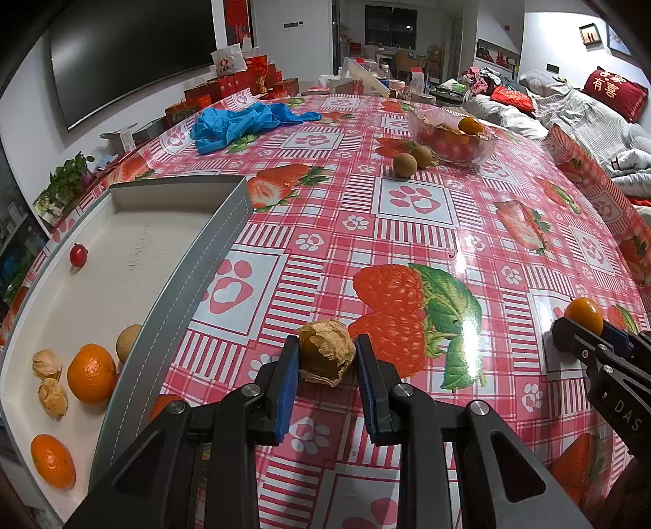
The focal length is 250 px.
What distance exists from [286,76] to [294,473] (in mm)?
4744

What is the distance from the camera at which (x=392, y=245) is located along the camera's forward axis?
17.5 cm

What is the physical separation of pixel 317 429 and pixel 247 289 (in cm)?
9.3

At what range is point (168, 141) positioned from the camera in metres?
0.31

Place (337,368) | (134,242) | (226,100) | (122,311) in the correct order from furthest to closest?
(226,100), (134,242), (122,311), (337,368)

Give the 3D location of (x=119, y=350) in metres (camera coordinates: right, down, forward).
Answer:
(-0.115, 0.039, 0.099)

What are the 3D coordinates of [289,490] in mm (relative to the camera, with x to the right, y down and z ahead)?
(-18, 97, 83)

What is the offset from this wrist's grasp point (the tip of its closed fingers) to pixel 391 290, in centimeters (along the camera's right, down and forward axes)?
(3.9, -2.7, 2.0)

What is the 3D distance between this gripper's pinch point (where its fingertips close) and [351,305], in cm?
2.8

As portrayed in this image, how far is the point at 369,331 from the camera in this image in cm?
13.4

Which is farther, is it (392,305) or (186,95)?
(186,95)

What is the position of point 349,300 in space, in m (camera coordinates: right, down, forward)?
(0.013, 0.013, 0.147)

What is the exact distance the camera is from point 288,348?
0.10 metres

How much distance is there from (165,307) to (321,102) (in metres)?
0.53

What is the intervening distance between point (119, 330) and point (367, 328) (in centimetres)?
16.9

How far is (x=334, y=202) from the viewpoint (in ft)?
0.68

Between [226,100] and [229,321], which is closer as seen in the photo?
[229,321]

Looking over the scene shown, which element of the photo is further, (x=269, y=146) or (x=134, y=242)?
(x=269, y=146)

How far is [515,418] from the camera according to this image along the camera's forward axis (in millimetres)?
94

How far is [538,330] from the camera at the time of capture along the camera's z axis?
125 millimetres

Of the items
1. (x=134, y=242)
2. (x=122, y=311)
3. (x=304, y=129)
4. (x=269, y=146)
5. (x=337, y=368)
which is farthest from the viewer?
(x=304, y=129)

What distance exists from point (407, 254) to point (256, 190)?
0.507 ft

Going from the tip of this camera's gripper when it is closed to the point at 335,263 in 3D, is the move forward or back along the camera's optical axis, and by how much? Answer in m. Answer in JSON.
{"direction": "forward", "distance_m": 0.035}

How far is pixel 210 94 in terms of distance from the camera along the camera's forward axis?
4.450ft

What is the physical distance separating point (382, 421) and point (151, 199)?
0.28 meters

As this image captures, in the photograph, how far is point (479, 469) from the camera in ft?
0.14

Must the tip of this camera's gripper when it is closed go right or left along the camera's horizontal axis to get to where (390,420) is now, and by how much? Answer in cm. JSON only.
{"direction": "right", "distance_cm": 2.0}
